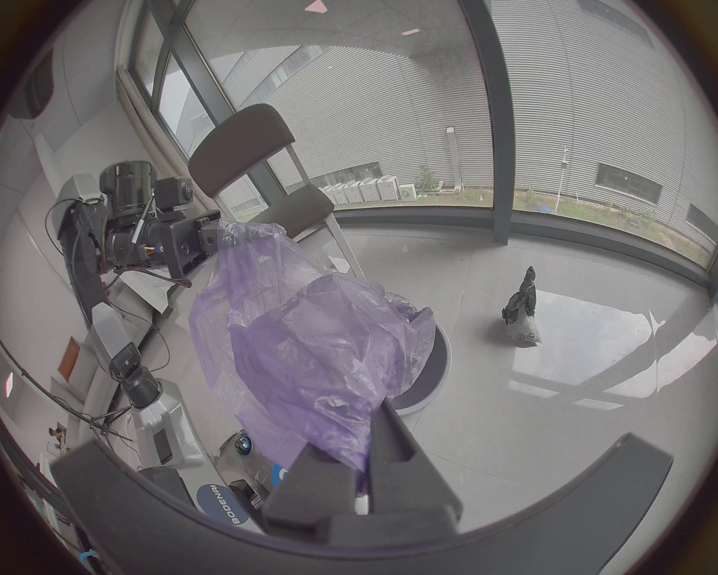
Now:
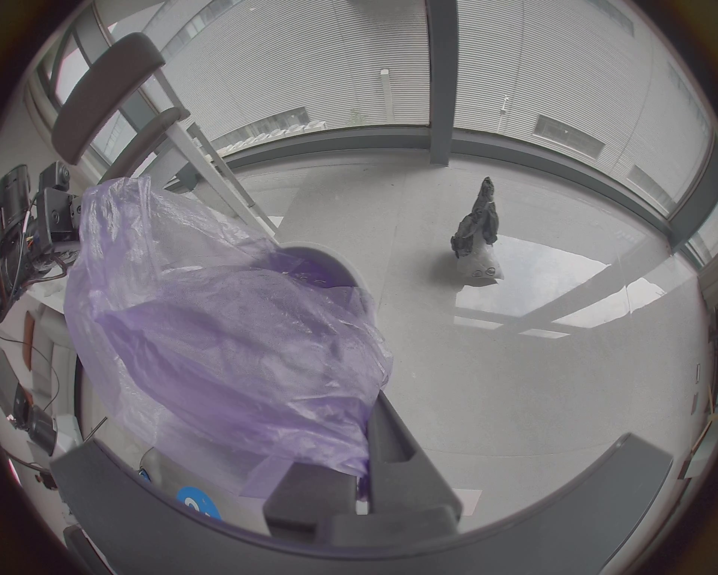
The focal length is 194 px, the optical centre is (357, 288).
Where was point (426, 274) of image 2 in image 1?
[483, 334]
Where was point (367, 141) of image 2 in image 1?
[442, 219]
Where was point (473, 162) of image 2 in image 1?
[529, 241]
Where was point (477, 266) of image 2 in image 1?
[520, 332]
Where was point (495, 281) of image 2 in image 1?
[535, 344]
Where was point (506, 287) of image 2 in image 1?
[543, 350]
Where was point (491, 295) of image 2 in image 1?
[531, 355]
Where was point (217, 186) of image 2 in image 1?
[346, 256]
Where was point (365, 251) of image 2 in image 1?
[438, 312]
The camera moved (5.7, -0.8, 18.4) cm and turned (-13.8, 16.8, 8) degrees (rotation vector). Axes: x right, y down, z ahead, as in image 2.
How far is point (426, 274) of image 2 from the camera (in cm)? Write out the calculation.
In image 1: (483, 334)
Lens distortion: too large to triangulate
Estimated depth ≈ 43.3 cm
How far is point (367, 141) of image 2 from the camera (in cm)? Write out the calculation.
In image 1: (442, 219)
Lens distortion: too large to triangulate
Estimated depth ≈ 63.4 cm
